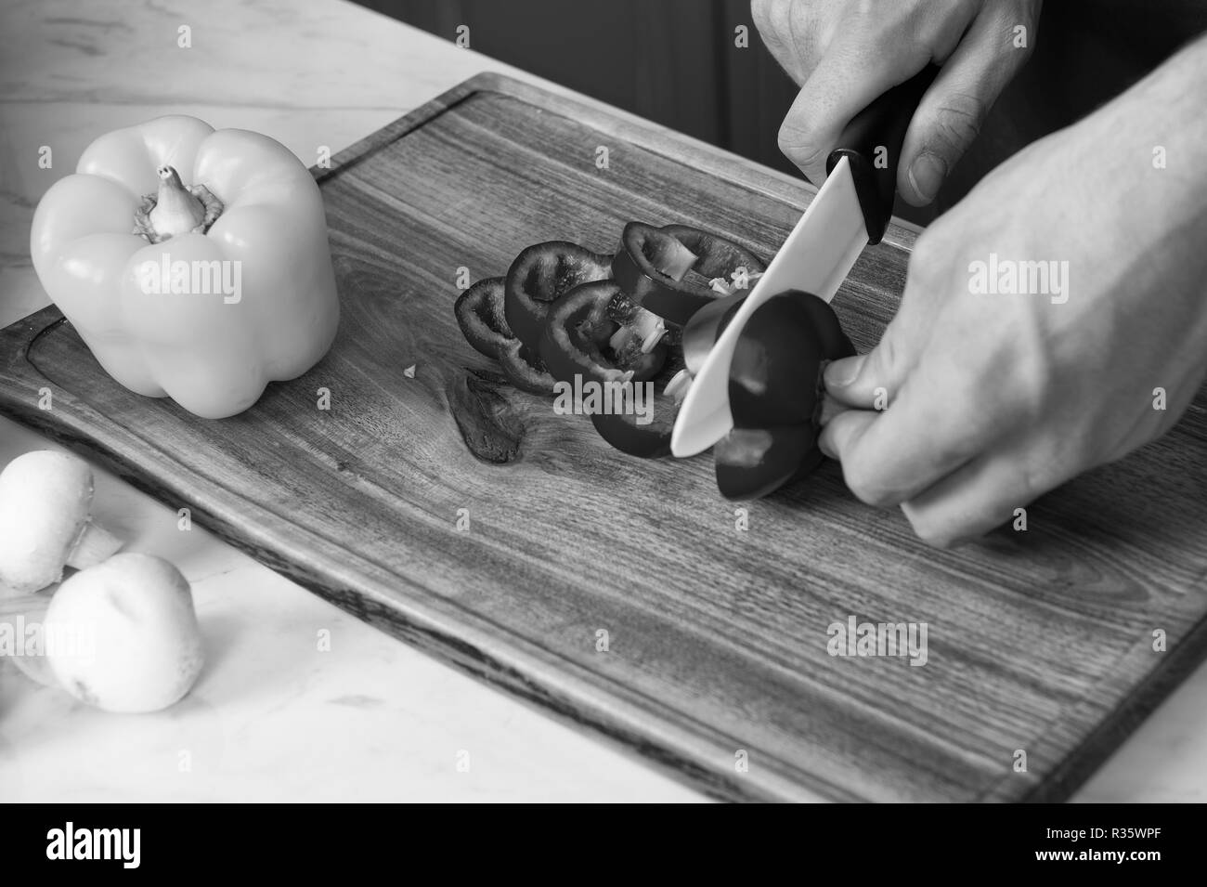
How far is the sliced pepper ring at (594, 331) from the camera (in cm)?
71.4
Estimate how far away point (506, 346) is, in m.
0.73
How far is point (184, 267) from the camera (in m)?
0.69
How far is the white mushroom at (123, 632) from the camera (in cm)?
61.2
